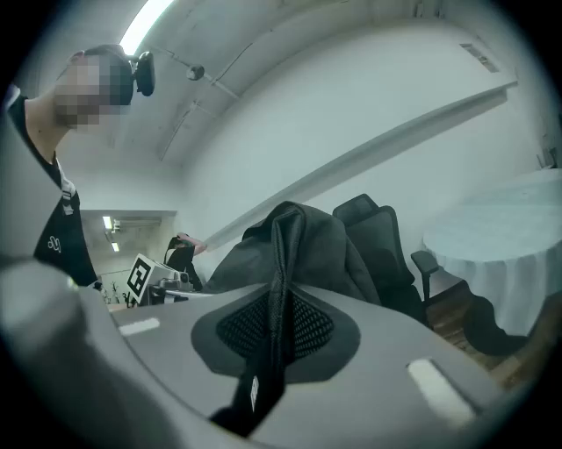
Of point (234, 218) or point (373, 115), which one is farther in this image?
point (234, 218)

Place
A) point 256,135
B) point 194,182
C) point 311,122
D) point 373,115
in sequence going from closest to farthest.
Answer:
point 373,115 < point 311,122 < point 256,135 < point 194,182

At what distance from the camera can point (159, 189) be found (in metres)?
1.750

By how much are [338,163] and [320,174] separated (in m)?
0.182

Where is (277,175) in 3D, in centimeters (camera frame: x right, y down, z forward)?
(-3.6, -42.5, 118.5)

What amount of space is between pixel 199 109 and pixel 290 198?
6.173 ft

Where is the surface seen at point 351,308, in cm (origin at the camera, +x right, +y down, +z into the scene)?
(4.2, 5.2, 6.6)

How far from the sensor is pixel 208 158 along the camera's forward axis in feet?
5.637

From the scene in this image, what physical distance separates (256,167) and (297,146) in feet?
1.506

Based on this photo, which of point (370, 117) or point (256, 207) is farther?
point (256, 207)

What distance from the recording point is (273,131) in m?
1.203

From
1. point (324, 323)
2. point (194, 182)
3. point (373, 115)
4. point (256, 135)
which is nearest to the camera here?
point (324, 323)

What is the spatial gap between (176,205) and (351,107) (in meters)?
2.769

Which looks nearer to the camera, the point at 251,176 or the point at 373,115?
the point at 373,115

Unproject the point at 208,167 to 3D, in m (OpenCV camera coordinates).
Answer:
(-1.063, -0.784, 1.707)

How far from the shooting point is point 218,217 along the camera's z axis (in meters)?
1.587

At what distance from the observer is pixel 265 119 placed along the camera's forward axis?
125.1 cm

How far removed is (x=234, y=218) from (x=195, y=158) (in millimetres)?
1504

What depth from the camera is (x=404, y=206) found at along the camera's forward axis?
83.7 cm

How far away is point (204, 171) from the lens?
69.24 inches

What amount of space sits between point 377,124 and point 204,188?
2138 mm

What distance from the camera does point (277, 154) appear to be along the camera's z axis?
118.7cm

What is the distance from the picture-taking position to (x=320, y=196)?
118.1 centimetres
